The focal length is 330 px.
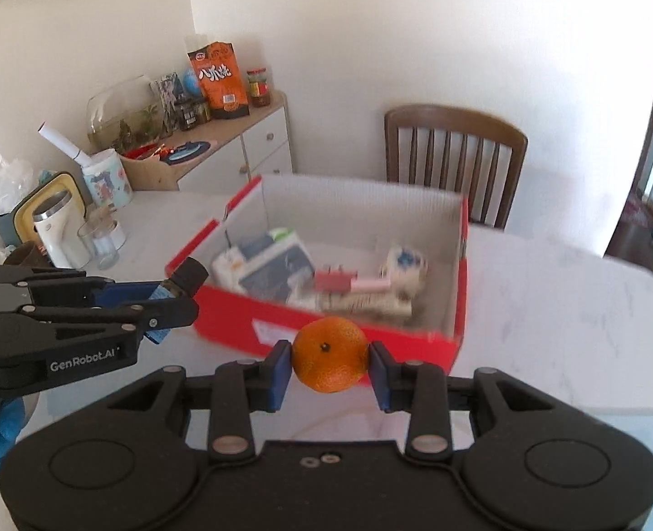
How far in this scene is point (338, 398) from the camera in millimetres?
317

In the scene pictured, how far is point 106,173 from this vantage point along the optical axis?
2.000 ft

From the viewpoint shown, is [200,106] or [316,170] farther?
[316,170]

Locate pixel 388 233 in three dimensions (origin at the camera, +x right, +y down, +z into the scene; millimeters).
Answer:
(82, -43, 446)

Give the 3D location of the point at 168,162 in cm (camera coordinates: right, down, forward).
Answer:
(-39.5, -25.7, 75.2)

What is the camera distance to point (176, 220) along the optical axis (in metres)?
0.594

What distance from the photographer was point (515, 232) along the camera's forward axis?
1147mm

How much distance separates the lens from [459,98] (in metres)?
0.920

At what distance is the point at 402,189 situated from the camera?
39.8 cm

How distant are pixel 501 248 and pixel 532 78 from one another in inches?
28.97

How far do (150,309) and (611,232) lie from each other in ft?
4.786

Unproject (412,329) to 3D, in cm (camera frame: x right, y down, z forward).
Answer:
(9.7, 7.2, 36.9)

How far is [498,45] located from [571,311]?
33.26 inches

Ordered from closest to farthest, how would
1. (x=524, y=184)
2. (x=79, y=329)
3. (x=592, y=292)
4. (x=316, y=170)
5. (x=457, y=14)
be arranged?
(x=79, y=329) < (x=592, y=292) < (x=457, y=14) < (x=524, y=184) < (x=316, y=170)

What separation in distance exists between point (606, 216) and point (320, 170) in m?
1.141

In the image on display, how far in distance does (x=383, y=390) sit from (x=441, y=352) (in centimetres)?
15.5

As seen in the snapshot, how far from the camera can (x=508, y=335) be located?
1.143ft

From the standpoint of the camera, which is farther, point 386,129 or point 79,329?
point 386,129

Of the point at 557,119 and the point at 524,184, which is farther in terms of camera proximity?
the point at 524,184

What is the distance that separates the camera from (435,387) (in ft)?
0.263

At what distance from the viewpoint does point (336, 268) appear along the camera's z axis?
45.8 cm

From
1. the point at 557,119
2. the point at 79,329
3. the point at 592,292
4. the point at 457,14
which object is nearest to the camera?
the point at 79,329

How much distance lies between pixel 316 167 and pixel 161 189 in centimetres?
68.5
